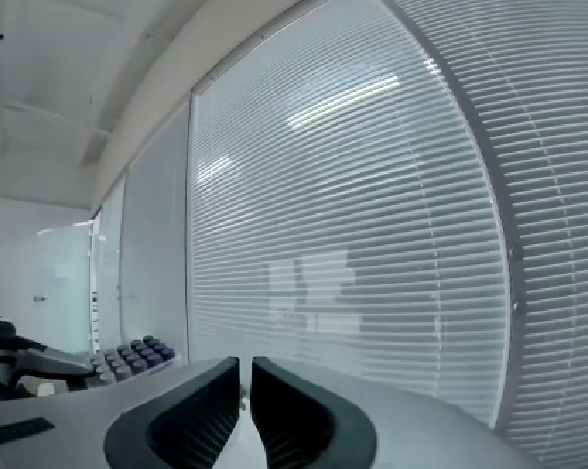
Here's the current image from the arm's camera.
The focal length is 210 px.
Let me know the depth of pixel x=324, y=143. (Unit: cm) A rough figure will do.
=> 56cm
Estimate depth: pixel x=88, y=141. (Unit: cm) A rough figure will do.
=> 197cm
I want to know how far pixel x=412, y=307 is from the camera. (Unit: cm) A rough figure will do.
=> 43cm
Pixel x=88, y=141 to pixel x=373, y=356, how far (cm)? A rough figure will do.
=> 364cm
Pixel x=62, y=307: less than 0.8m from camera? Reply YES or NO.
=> NO
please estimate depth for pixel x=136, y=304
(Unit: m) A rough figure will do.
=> 1.10m
